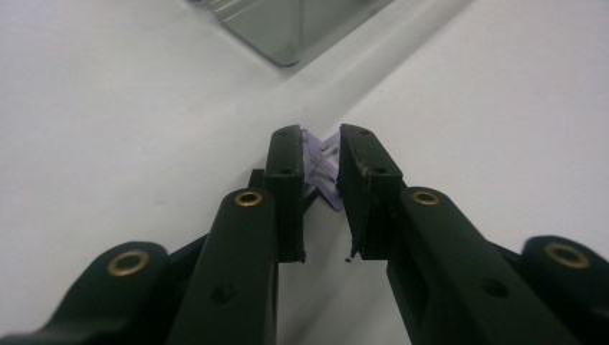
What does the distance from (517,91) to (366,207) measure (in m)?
0.111

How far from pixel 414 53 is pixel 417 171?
63mm

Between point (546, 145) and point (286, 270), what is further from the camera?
point (546, 145)

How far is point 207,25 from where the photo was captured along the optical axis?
0.148 m

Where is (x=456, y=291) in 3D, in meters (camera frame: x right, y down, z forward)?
(0.023, 0.018, 0.047)

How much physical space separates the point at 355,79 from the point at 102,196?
0.357 feet

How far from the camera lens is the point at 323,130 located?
0.123m

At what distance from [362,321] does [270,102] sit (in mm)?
88

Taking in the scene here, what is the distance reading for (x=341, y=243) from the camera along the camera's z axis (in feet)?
0.343

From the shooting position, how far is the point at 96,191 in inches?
4.28

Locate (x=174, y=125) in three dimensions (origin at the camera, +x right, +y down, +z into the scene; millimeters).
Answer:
(-51, -19, 122)

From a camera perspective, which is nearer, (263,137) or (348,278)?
(348,278)

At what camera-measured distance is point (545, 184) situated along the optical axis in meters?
0.118

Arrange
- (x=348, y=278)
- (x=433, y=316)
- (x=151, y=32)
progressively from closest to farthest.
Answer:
1. (x=433, y=316)
2. (x=348, y=278)
3. (x=151, y=32)

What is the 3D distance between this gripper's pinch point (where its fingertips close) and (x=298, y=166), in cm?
3.1

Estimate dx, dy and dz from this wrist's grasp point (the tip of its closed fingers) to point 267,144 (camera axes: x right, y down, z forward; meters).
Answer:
(-0.019, -0.006, 0.013)

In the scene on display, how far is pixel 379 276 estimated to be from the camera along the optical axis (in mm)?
100

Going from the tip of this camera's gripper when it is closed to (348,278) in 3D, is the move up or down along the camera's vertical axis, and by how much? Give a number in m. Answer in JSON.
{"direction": "down", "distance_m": 0.038}

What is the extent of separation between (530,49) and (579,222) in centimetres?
8.7

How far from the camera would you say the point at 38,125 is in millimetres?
119

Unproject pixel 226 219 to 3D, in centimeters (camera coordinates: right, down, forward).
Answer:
(-1.6, 1.0, 6.4)

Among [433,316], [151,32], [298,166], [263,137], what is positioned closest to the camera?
[433,316]

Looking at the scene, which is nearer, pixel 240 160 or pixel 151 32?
pixel 240 160

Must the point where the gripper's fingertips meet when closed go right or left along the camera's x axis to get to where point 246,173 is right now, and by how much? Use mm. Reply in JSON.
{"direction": "left", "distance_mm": 26}

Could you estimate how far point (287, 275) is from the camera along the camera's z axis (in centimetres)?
9.9

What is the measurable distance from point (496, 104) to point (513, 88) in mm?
14

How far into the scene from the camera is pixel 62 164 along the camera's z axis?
112 millimetres
